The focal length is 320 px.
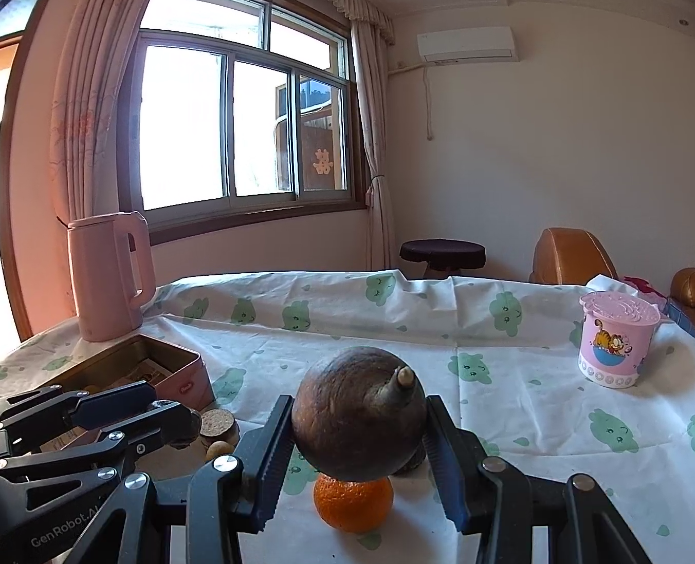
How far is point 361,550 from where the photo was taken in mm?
129

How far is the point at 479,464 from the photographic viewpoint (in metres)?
0.068

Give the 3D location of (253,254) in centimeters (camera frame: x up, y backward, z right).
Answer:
(15.7, -164.0, -50.3)

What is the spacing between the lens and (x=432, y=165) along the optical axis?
2400mm

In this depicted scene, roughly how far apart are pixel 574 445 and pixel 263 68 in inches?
85.51

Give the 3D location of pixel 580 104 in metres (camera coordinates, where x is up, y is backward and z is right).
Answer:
(1.404, -1.590, 1.689)

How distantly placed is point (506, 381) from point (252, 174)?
5.722 feet

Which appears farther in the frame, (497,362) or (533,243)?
(533,243)

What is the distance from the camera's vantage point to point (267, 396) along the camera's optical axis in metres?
0.283

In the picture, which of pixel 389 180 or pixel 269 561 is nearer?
pixel 269 561

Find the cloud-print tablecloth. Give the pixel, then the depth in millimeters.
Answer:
(585, 455), 165 millimeters

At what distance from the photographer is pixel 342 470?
85 mm

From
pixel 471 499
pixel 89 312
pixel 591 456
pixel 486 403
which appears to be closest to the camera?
pixel 471 499

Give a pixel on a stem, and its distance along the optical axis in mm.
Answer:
[404, 379], 81 mm

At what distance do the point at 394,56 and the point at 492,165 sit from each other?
1318 mm

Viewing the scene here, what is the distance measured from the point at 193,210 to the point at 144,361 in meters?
1.213

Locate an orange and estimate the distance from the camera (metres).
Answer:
[353,502], 0.137 metres

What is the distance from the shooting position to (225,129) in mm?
1439

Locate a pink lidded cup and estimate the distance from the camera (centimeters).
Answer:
(616,344), 23.0 centimeters

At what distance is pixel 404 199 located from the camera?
8.484 feet

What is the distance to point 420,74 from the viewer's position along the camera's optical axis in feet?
7.313
